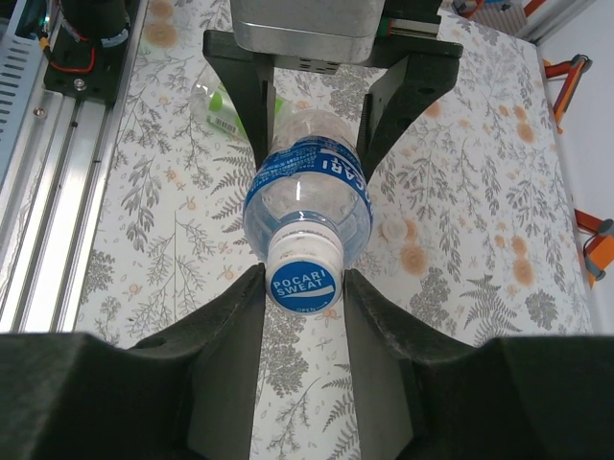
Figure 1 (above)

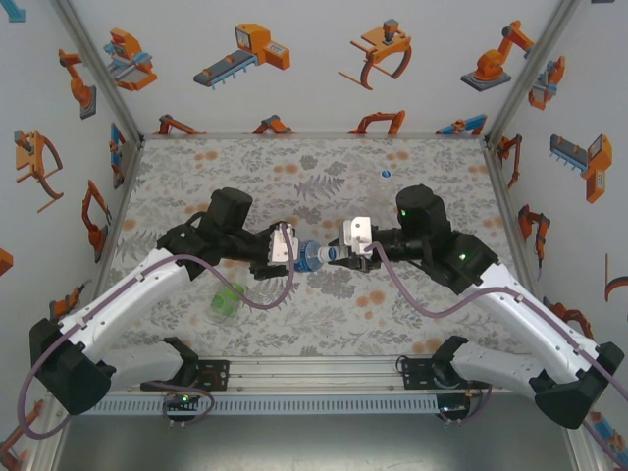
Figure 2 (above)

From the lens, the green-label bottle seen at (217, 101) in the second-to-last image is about 41.8 centimetres away.
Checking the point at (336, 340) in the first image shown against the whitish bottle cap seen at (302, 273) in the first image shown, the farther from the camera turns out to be the point at (336, 340) in the first image shown.
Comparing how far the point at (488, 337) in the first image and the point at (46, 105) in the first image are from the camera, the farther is the point at (488, 337) in the first image.
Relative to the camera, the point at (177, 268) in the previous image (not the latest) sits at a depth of 39.9 centimetres.
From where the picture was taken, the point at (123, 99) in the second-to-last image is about 43.4 centimetres away.
